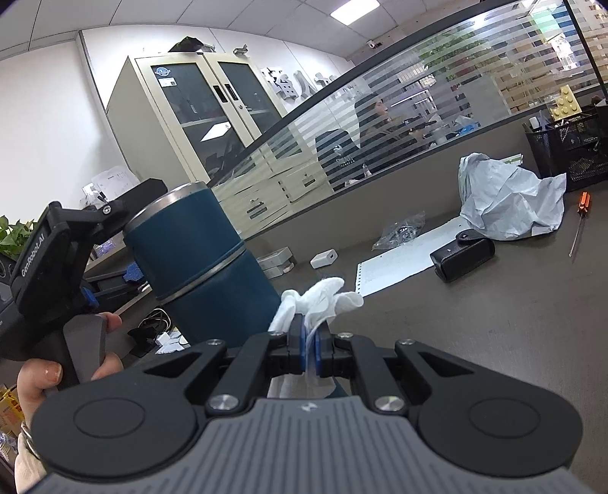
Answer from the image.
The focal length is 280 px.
the surface at x=72, y=249 camera depth - 4.3 inches.
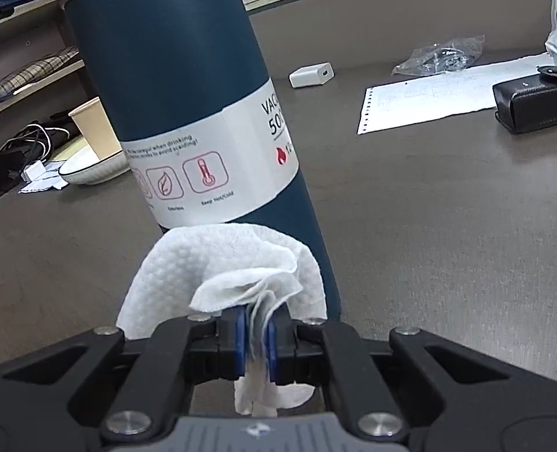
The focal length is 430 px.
the surface at x=179, y=192 camera depth - 5.6 inches.
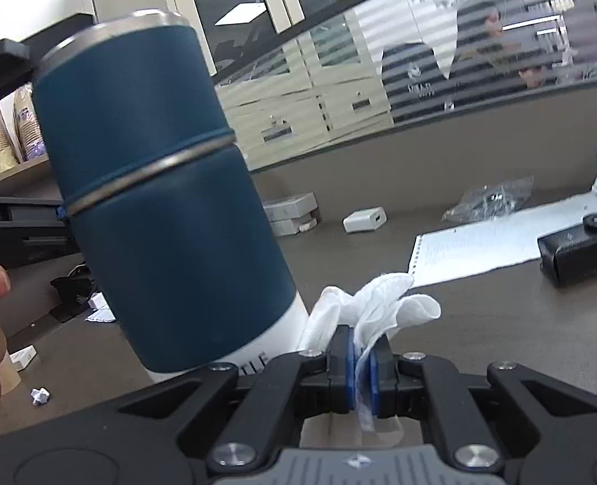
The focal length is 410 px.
the surface at x=201, y=216 camera depth - 4.5 inches.
